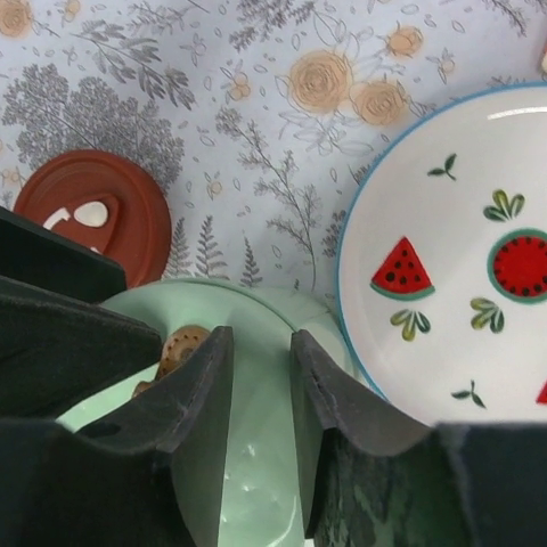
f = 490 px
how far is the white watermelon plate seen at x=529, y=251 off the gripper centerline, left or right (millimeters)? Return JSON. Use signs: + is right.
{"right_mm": 147}
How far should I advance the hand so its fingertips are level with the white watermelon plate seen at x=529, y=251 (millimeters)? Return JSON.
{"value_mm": 104}
